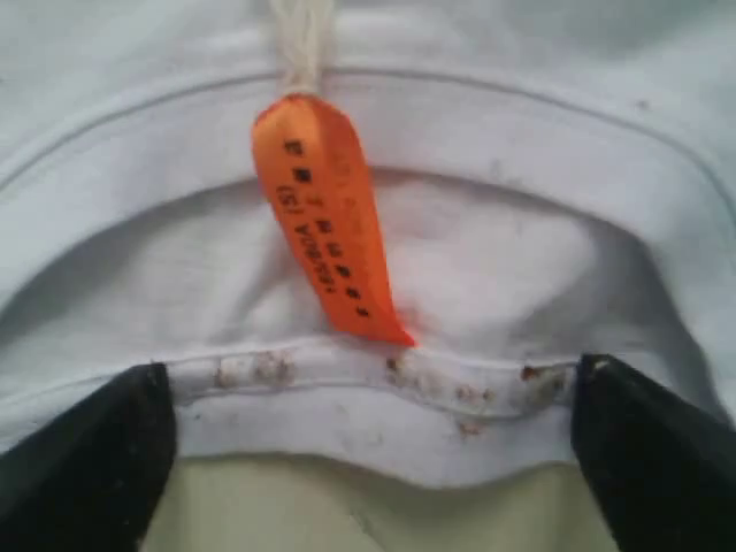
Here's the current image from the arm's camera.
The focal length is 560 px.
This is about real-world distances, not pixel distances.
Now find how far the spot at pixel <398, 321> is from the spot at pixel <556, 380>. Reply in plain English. Approximately 0.037 m.
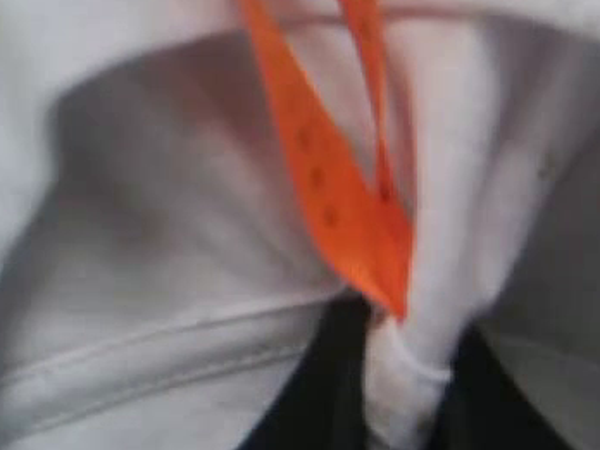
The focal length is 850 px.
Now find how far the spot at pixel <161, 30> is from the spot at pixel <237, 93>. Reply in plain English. Approximately 0.013 m.
